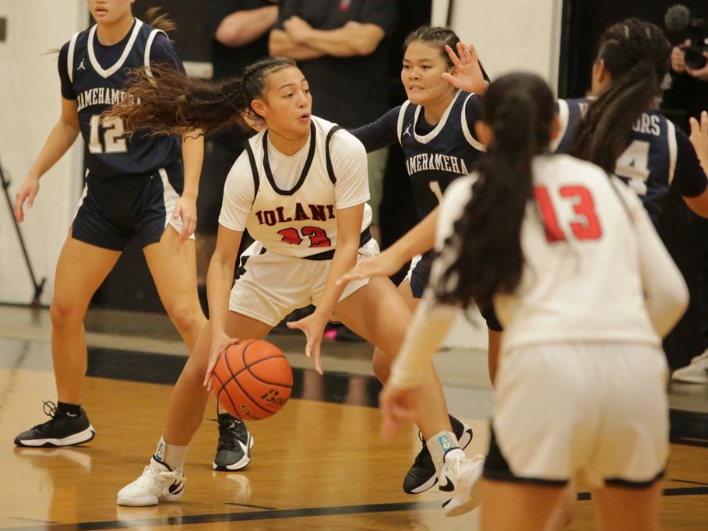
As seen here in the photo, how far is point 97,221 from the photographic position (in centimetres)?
1133

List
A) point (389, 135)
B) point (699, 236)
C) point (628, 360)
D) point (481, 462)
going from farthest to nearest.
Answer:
point (699, 236), point (389, 135), point (481, 462), point (628, 360)

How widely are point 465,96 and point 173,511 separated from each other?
1.87 meters

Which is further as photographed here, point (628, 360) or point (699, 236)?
point (699, 236)

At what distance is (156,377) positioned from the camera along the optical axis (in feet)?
51.0

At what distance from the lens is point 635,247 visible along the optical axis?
5.87 m

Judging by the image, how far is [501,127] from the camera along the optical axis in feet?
19.3

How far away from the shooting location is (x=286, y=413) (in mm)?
13515

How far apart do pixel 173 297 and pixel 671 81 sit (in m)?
5.82

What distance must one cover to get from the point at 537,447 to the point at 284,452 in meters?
6.02

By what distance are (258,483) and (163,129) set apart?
1.32 m

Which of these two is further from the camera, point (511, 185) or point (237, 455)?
point (237, 455)

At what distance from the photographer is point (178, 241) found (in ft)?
36.0

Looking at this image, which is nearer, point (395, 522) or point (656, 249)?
point (656, 249)

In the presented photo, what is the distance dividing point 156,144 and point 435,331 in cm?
582

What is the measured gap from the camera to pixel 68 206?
70.7ft

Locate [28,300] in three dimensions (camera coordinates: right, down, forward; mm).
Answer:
(-2471, 269, 22009)

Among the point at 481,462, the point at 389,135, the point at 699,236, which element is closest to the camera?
the point at 481,462

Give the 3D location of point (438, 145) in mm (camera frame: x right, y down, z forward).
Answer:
(295, -419, 10109)

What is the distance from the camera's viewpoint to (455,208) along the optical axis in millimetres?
5878

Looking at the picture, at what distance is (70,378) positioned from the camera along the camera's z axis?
11.5 metres

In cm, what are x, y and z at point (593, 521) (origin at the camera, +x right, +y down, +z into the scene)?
(77, 83, 939)

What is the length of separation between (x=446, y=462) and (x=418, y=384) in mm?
3066
